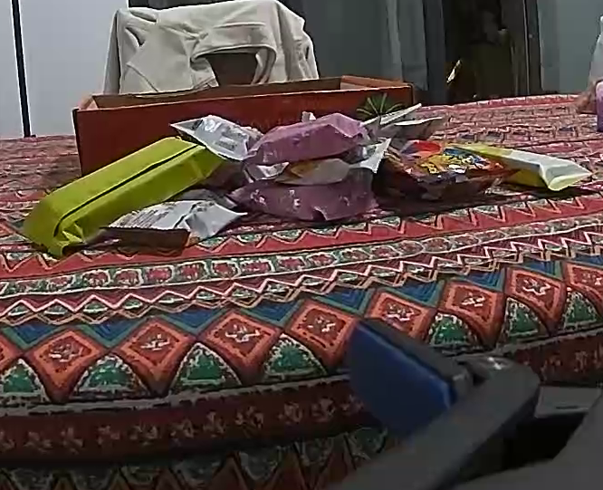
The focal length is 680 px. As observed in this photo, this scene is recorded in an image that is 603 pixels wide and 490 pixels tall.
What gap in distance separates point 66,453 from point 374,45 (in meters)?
2.548

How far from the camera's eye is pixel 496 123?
2.866 ft

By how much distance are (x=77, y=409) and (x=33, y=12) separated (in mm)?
2058

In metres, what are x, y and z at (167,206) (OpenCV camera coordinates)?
(-0.087, -0.025, 0.433)

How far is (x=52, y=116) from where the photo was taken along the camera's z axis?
2066 mm

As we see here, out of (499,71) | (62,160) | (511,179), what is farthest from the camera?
(499,71)

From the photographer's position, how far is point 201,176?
0.466 m

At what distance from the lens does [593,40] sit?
272.0 centimetres

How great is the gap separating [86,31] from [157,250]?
75.05 inches

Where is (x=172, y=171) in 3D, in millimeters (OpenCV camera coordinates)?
(-87, -49, 448)

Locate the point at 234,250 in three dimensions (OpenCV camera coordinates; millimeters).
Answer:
(-39, 3, 397)

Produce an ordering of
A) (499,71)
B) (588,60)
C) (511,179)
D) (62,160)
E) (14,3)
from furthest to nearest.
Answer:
(499,71) > (588,60) > (14,3) > (62,160) > (511,179)

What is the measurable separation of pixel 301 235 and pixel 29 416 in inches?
8.64

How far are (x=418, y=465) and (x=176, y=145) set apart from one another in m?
0.411

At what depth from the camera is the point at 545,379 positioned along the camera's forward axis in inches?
11.90

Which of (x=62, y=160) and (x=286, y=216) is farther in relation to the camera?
(x=62, y=160)

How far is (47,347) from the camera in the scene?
266 mm

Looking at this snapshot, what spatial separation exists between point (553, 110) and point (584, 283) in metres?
0.750

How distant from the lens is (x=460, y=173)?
0.472m

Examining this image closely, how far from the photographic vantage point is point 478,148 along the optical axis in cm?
56.0

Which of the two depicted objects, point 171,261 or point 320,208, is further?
point 320,208

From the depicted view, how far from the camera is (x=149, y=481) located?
0.257m

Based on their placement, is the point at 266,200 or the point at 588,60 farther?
the point at 588,60
